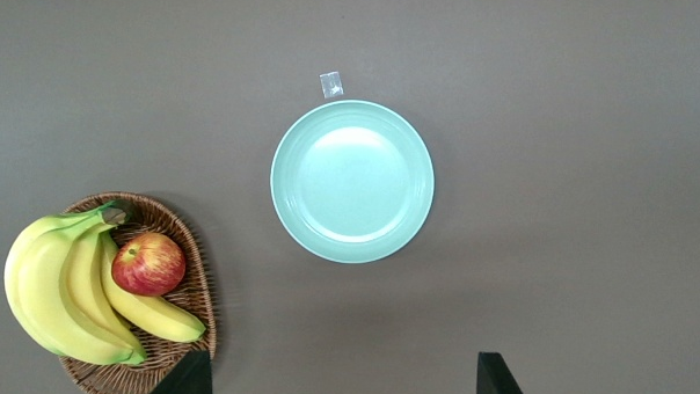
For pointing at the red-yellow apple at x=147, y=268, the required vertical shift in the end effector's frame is down.
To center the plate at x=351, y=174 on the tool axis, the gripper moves 2cm left and 5cm up.
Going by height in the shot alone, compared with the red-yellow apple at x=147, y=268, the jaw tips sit lower.
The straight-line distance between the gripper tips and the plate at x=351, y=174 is 41cm.
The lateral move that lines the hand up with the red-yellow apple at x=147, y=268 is 25cm left.
